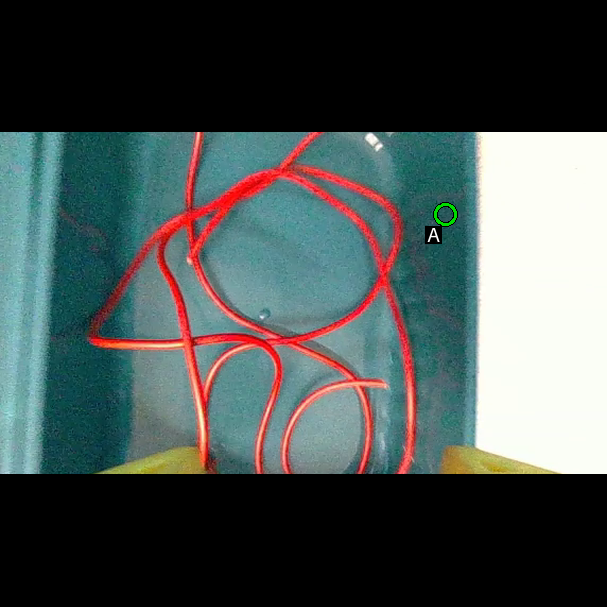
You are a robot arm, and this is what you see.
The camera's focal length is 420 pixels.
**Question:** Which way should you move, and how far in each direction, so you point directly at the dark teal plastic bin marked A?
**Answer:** I'd say 2.2in to the right and 1.2in up.

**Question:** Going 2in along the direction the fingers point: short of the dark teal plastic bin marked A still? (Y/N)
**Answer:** Y.

